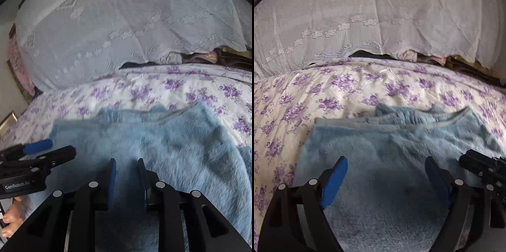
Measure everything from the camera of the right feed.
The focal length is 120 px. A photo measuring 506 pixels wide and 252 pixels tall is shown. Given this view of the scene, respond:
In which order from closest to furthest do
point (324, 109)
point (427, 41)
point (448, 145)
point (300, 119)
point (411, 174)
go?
point (411, 174) < point (448, 145) < point (300, 119) < point (324, 109) < point (427, 41)

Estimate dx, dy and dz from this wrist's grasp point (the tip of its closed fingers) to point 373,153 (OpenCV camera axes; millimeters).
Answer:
(-15, 0, 24)

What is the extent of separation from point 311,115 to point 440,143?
0.244 metres

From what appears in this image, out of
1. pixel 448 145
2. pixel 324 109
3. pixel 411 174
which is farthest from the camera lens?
pixel 324 109

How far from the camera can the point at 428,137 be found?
0.556 ft

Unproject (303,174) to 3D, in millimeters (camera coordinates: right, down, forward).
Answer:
(-98, 60, 119)

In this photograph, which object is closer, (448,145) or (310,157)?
(310,157)

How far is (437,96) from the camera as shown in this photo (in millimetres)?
307

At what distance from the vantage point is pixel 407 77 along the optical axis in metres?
0.340

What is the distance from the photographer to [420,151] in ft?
0.492

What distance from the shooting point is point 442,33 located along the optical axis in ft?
1.125

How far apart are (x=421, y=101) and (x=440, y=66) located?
0.351 meters

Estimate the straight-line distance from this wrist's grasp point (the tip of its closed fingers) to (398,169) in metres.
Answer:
0.027

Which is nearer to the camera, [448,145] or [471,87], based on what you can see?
[448,145]

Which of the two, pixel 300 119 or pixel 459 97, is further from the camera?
pixel 459 97

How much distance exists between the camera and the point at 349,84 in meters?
0.317

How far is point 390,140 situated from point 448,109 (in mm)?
207

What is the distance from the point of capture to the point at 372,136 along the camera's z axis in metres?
0.163

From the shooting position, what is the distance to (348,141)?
150 millimetres

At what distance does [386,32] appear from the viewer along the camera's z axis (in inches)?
15.31

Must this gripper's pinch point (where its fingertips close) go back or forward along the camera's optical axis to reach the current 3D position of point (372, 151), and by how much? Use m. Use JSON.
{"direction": "forward", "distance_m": 0.024}

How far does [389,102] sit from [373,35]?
1.153 feet

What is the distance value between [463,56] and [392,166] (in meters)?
0.584

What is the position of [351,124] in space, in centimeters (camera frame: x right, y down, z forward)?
(-3.7, -0.1, 15.6)

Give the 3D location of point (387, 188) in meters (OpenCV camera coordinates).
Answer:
(0.008, 0.073, 0.126)

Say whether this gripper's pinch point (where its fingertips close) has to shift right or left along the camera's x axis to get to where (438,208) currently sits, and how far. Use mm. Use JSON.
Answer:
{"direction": "right", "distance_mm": 60}

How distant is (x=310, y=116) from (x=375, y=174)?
0.175 metres
